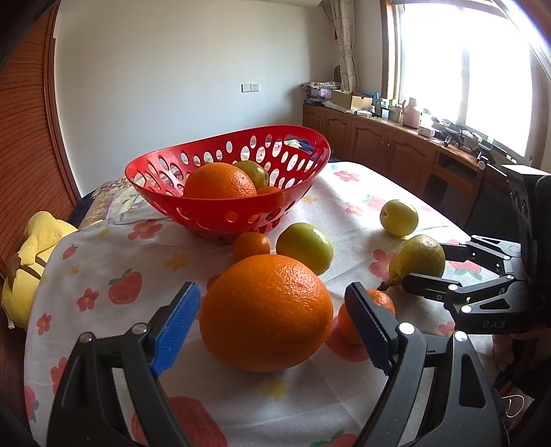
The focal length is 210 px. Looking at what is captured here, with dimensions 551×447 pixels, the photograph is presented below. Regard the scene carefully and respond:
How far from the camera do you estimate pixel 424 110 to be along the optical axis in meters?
1.081

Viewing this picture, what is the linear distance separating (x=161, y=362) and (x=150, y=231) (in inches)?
9.66

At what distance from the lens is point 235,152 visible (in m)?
0.333

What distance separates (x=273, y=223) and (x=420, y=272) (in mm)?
170

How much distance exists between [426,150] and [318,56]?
1.601 m

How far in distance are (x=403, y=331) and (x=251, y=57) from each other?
218.5 centimetres

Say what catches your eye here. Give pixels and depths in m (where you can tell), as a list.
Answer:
- green fruit [253, 172]
- basket [229, 207]: 0.157 m
- cloth [103, 261]: 0.212 m
- orange [267, 311]: 0.096 m

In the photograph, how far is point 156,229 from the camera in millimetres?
266

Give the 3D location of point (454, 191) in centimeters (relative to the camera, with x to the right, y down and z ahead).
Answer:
(129.4, -26.5, 108.8)

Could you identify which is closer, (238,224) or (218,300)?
(218,300)

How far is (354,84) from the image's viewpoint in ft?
5.238

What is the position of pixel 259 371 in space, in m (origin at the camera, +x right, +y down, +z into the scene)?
(-0.009, 0.086, 0.105)

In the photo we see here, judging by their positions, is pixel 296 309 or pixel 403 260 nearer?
pixel 296 309

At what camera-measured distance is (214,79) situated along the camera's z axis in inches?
59.49

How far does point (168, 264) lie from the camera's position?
21.5cm

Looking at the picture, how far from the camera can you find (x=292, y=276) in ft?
0.365

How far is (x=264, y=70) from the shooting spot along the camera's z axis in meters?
1.621

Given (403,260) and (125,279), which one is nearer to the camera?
(403,260)
